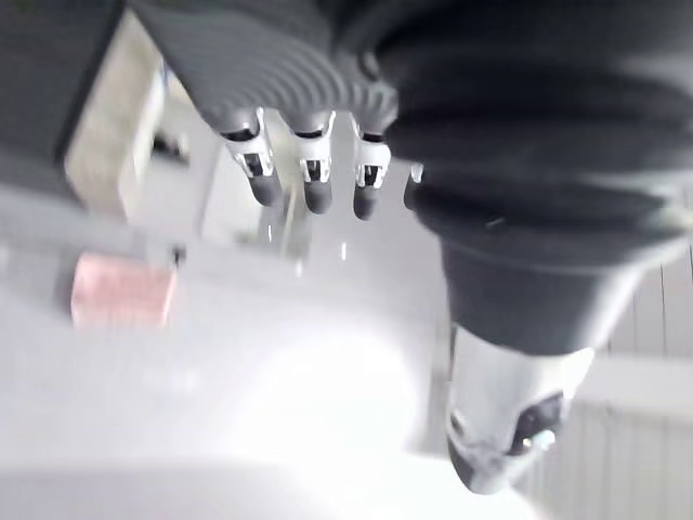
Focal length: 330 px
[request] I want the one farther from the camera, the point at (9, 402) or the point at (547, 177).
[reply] the point at (9, 402)
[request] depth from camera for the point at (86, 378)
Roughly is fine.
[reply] roughly 128 centimetres
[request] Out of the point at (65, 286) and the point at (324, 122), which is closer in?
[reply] the point at (324, 122)
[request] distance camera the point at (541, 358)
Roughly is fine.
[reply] roughly 8 centimetres
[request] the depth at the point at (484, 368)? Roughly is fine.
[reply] roughly 9 centimetres
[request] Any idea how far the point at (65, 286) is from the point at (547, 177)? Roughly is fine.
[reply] roughly 167 centimetres
